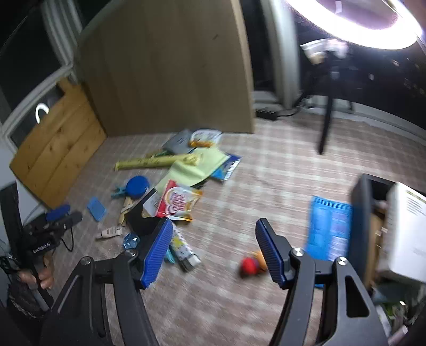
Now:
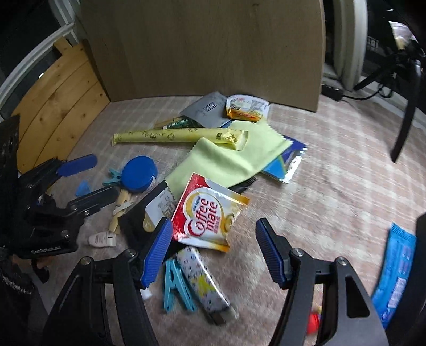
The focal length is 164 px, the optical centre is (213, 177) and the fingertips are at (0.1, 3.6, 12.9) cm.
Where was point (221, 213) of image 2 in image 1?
[186, 200]
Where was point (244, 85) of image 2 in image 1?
[204, 121]
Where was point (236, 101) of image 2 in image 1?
[198, 134]
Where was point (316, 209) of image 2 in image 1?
[246, 193]
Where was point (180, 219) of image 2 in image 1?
[163, 205]
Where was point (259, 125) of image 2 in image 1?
[211, 149]
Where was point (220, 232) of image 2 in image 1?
[185, 210]
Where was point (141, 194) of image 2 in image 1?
[139, 198]
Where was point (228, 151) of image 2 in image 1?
[191, 167]
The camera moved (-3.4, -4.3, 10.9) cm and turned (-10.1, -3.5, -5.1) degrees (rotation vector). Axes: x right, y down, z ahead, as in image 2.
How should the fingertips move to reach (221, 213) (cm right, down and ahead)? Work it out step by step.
Same point in image 1: (186, 200)
Lens distortion: small
Corrected for the turn = (186, 200) rotated by (10.1, 3.5, 5.1) degrees = (196, 169)
Shift in y = 169 - 213 = -44 px
Pixels from centre = 169 - 177 = -8 px
Depth = (focal length * move down - pixels from centre * move ahead) / shift = (164 * (-4.3) - (-8) * 10.9) / (-44) = (-705.2 - (-87.2)) / (-44) = -618 / (-44) = 14.0 cm
Right of the camera = (x - centre x) * depth / focal length = (221 - 213) * 14.0 / 164 = 0.7 cm
Down from the camera = (y - centre y) * depth / focal length = (213 - 177) * 14.0 / 164 = 3.1 cm
From the fingertips = (right, down, depth) - fingertips = (0.7, 3.1, 14.0) - (0.1, 3.6, 12.9) = (0.6, -0.5, 1.1) cm
Would closing now pinch that exact spot? maybe
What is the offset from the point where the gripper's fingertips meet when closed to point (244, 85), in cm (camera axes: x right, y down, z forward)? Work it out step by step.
Same point in image 1: (204, 121)
Lens distortion: too large to triangulate
Depth ~ 21.4 cm
Right of the camera ~ 4.6 cm
Down from the camera ~ -13.7 cm
From the fingertips = (right, down, depth) - fingertips = (4.6, -13.7, 21.4) - (0.1, 3.6, 12.9) = (4.5, -17.3, 8.5) cm
Would closing now pinch that exact spot? no
